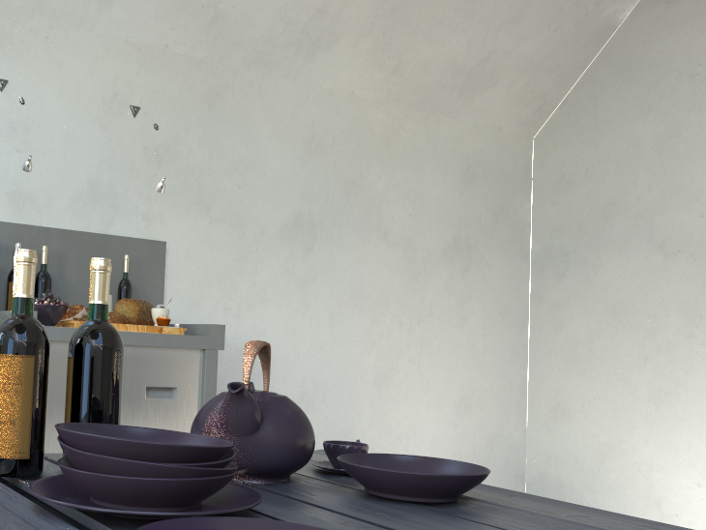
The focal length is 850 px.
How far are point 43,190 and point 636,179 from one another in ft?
10.1

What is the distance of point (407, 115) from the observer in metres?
4.74

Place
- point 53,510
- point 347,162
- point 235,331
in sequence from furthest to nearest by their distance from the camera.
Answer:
point 347,162, point 235,331, point 53,510

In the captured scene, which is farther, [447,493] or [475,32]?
[475,32]

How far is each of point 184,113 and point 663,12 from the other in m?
2.60

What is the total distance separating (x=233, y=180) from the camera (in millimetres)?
4019

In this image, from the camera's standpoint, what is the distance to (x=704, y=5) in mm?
4634

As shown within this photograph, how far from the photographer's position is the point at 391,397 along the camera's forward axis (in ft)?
14.9

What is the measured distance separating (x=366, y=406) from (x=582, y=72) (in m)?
2.29

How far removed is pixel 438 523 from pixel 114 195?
9.27ft

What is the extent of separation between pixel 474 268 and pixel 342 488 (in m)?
3.72

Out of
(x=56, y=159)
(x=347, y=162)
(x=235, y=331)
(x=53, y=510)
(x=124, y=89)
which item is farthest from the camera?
(x=347, y=162)

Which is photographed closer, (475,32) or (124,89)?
(124,89)

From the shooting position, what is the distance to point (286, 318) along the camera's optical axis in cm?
416

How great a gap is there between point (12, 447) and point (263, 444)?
0.38m

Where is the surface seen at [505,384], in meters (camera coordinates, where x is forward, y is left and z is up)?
(5.09, -0.85, -0.69)

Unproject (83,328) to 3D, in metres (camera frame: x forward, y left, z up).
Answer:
(1.29, 0.42, -0.10)

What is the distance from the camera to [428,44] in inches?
177

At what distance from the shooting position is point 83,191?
3.53 m

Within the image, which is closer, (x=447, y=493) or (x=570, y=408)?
(x=447, y=493)

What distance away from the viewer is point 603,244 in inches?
194

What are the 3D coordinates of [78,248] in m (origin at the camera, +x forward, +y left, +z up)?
(3.49, 1.16, 0.08)

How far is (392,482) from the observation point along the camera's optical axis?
1236 millimetres
